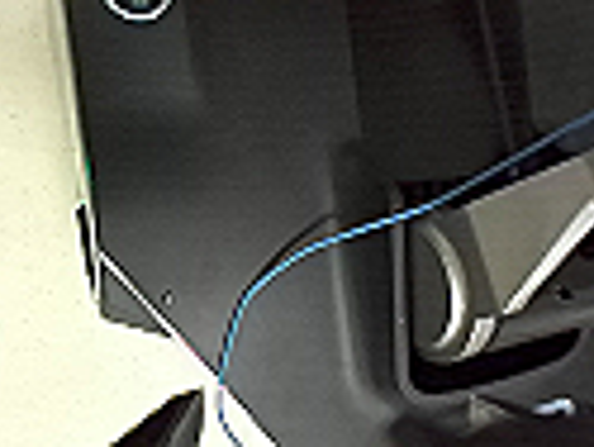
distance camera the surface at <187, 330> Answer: About 32.0 cm.
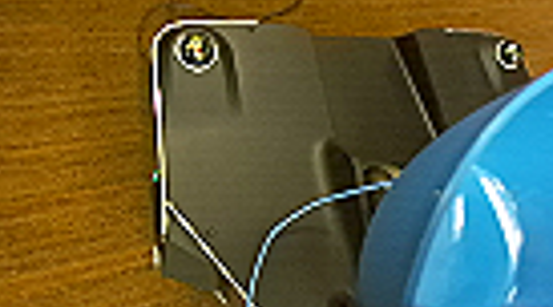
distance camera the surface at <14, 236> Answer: About 66.9 cm.
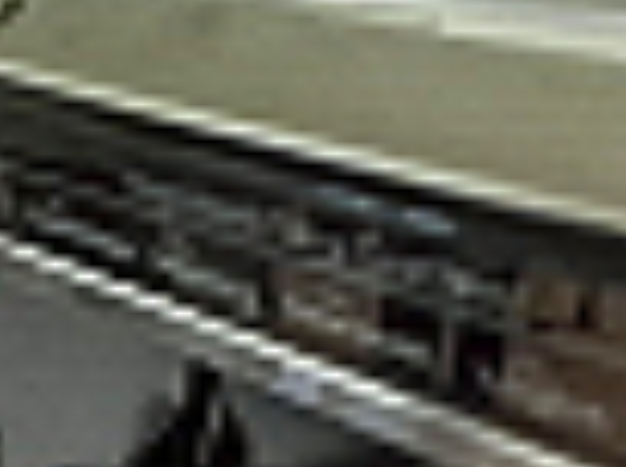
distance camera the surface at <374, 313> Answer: About 18.0 cm.
